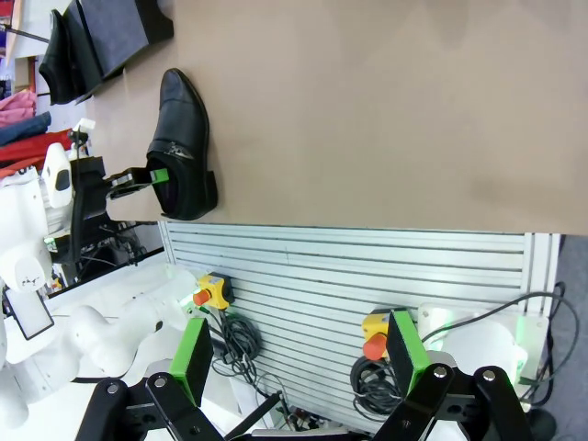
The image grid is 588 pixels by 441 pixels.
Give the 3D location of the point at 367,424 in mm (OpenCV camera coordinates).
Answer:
(191, 518, 756)

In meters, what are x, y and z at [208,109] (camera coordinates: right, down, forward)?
(-0.148, -0.200, 0.539)

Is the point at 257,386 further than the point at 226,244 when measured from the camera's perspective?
Yes

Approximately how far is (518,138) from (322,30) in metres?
0.27

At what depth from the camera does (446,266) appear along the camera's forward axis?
51.7 centimetres

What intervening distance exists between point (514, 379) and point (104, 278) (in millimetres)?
1269

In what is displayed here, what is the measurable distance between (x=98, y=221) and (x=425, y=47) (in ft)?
10.20

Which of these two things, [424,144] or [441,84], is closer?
[441,84]

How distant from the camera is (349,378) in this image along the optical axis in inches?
29.23

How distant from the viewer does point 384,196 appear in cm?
40.5

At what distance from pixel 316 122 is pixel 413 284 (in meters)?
0.33

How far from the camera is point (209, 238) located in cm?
88.7

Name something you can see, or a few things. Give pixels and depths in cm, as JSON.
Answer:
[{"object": "black stand", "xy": [115, 38], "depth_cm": 52.9}]

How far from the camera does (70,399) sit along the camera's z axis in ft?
2.66

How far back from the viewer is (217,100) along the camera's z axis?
519mm

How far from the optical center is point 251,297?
33.65 inches

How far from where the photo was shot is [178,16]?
0.51 meters

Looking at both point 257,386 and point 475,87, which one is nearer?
point 475,87
